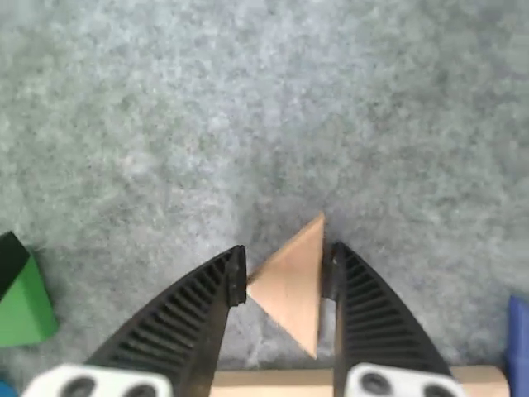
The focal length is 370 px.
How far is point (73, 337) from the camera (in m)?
0.146
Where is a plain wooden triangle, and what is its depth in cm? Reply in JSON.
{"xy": [289, 282], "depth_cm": 11.7}
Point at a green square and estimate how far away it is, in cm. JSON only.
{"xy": [21, 310], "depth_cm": 13.4}
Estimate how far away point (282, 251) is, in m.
0.119
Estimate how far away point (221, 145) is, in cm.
12.3
